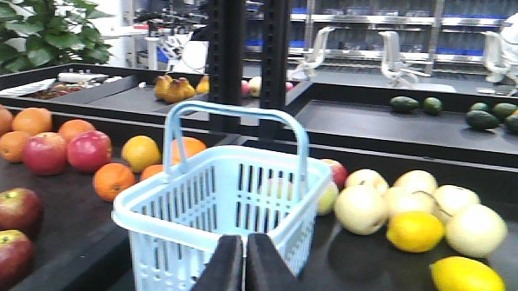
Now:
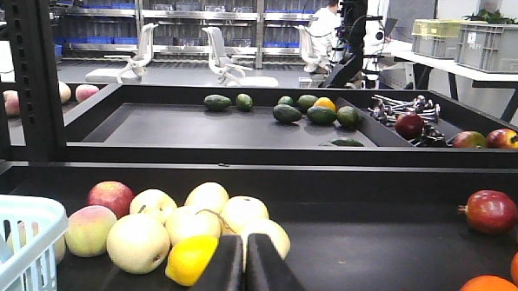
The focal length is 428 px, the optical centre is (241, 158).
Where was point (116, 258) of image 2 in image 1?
[342, 218]
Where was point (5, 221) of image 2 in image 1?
[280, 172]
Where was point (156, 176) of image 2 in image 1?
[364, 160]
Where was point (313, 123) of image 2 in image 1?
[512, 133]
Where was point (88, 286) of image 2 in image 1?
[319, 236]
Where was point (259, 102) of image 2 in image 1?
[447, 107]
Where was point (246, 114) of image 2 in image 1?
[434, 117]
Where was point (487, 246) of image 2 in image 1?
out of view
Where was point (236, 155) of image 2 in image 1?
[438, 152]
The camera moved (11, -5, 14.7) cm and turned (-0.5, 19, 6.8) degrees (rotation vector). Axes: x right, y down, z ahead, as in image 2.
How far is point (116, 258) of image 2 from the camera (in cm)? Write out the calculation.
Match in image 1: (342, 218)
Lens distortion: small
Corrected for the turn = (342, 218) rotated by (0.5, -19, -6.8) degrees = (204, 209)
Disparity in x = 204 - 116 = 88 px
Pixels from centre = 204 - 241 = -37 px
Depth = (focal length × move right - pixels from centre × move ahead) / disparity = (428 × 11 - (-37) × 14.7) / 88 = (4708 - (-543.9)) / 88 = 5251.9 / 88 = 59.7 cm
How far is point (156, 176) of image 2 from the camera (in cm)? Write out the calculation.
Match in image 1: (364, 160)
Lens distortion: small
Corrected for the turn = (364, 160) rotated by (0.5, -19, -6.8) degrees = (218, 150)
Disparity in x = 218 - 156 = 62 px
Pixels from centre = 218 - 241 = -23 px
Depth = (focal length × move right - pixels from centre × move ahead) / disparity = (428 × 11 - (-23) × 14.7) / 62 = (4708 - (-338.1)) / 62 = 5046.1 / 62 = 81.4 cm
